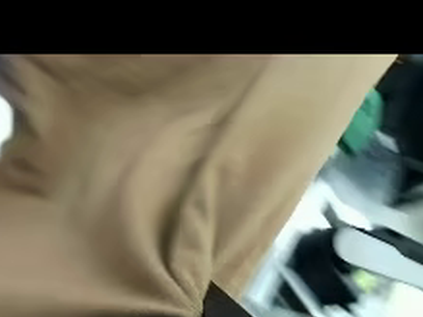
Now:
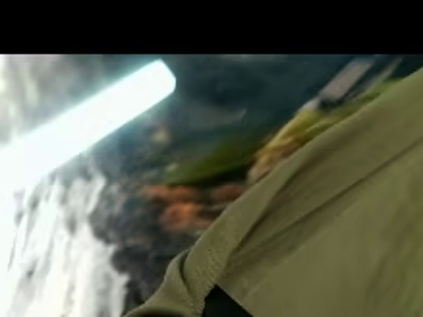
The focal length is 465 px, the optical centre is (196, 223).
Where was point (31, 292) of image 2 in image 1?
out of view
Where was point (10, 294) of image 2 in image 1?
out of view
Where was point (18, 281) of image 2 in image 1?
out of view
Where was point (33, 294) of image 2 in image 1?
out of view
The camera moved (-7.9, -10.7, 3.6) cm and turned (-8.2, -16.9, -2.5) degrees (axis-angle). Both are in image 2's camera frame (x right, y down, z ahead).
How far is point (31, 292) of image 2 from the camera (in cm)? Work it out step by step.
In image 1: out of view, so can't triangulate
Depth by eye ≈ 42.8 cm
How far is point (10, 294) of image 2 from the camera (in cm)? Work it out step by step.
In image 1: out of view, so can't triangulate
Depth by eye ≈ 42.2 cm
